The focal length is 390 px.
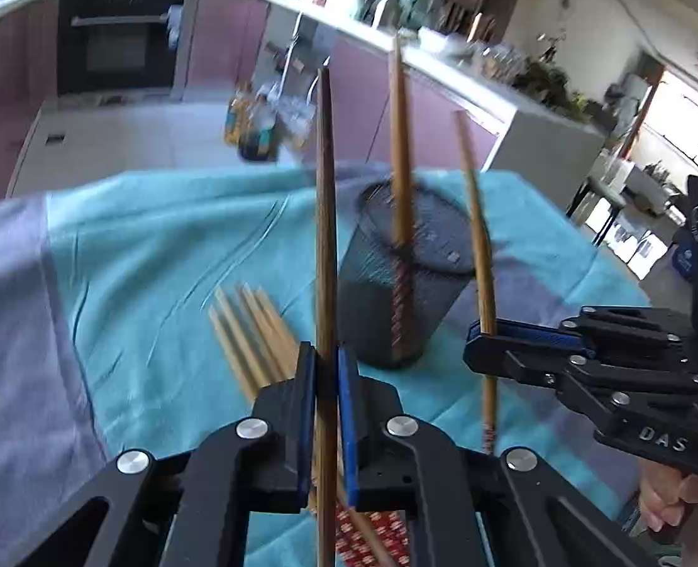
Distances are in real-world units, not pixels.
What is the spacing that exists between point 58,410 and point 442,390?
0.236 meters

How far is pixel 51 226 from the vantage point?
22.1cm

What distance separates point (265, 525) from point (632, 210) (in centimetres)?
484.1

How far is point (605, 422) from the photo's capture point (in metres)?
0.108

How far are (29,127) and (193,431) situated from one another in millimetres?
2097

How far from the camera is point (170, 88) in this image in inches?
76.74

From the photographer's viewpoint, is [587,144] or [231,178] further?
[587,144]

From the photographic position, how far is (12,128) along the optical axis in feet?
3.489

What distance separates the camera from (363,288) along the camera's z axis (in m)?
0.219

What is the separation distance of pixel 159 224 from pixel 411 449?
25.8cm

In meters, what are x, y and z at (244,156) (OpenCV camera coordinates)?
(-0.505, -0.615, 1.762)

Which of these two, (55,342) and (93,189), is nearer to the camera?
(55,342)

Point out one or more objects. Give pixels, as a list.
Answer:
- darker chopstick (324,237)

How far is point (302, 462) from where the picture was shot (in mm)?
73

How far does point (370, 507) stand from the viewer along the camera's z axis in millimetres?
69

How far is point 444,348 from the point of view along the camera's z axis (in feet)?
0.915

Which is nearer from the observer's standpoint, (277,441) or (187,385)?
(277,441)

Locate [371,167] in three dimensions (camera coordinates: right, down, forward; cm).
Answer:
(2.7, -13.3, 43.3)
